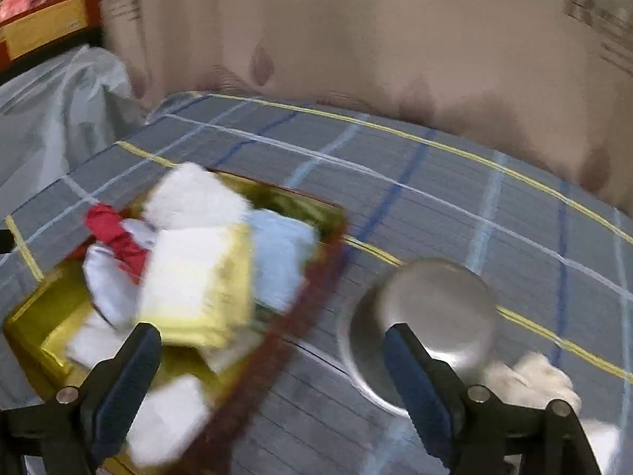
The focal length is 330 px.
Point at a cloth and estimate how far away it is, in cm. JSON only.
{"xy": [190, 196], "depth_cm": 22.5}
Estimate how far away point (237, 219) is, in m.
0.239
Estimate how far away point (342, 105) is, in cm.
48.1
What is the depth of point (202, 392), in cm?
18.4
